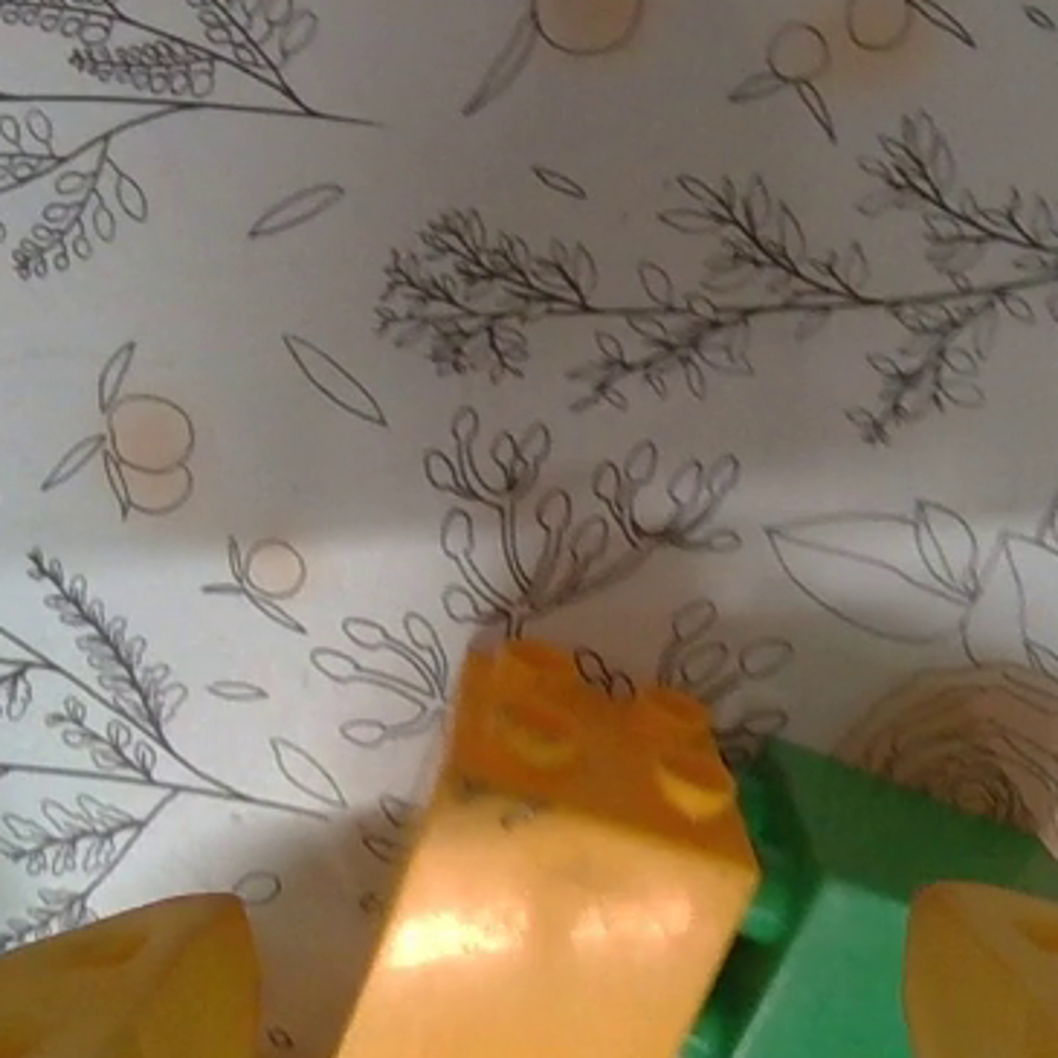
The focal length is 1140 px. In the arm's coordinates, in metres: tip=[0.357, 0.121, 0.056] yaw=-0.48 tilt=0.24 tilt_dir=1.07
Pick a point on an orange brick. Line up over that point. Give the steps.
Orange brick: pixel (546, 931)
Going straight down, the gripper lands at: (579, 871)
Offset right in the image ≈ -0.003 m
Offset up in the image ≈ -0.007 m
Image right, in the arm's axes = (cos(yaw), sin(yaw)) = (cos(-0.48), sin(-0.48)) = (0.887, -0.462)
Image up, in the arm's axes = (-sin(yaw), cos(yaw)) = (0.462, 0.887)
Move = offset right * image right + offset up * image up = -0.003 * (0.887, -0.462) + (-0.007) * (0.462, 0.887) = (-0.006, -0.005) m
Target = tip + move = (0.357, 0.121) + (-0.006, -0.005) = (0.351, 0.116) m
Length of the move = sqrt((-0.006)^2 + (-0.005)^2) = 0.008 m
Lined up to begin with (within 0.02 m)? 0.008 < 0.02, so yes
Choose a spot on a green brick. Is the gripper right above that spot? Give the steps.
Green brick: pixel (865, 963)
Going straight down, the gripper lands at: (579, 871)
Offset right in the image ≈ 0.027 m
Offset up in the image ≈ -0.012 m
Image right, in the arm's axes = (cos(yaw), sin(yaw)) = (cos(-0.48), sin(-0.48)) = (0.887, -0.462)
Image up, in the arm's axes = (-sin(yaw), cos(yaw)) = (0.462, 0.887)
Move = offset right * image right + offset up * image up = 0.027 * (0.887, -0.462) + (-0.012) * (0.462, 0.887) = (0.018, -0.023) m
Target = tip + move = (0.357, 0.121) + (0.018, -0.023) = (0.375, 0.098) m
Length of the move = sqrt(0.018^2 + (-0.023)^2) = 0.029 m
Lined up (within 0.02 m)? 0.029 >= 0.02, so no
